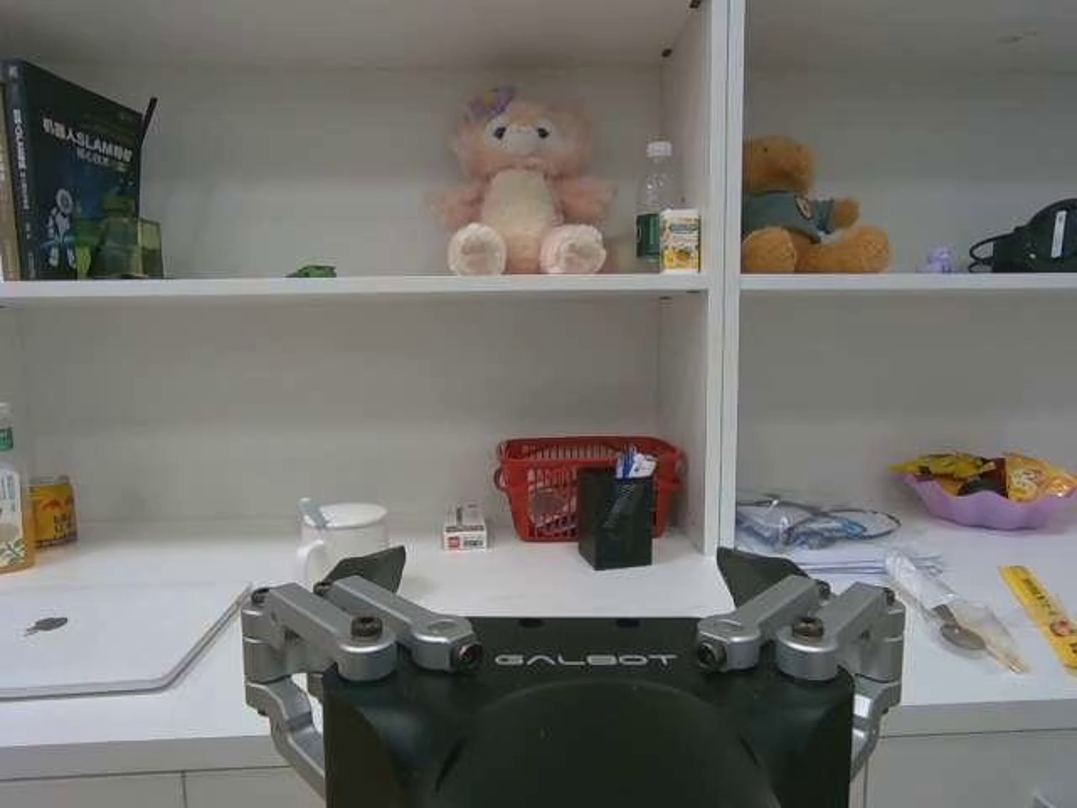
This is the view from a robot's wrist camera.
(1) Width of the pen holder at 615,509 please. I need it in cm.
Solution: about 8.7 cm
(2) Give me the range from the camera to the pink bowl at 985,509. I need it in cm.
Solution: about 88.9 cm
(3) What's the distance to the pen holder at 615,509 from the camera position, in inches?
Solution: about 30.4 in
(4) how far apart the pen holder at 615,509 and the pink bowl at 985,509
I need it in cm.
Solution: about 53.4 cm
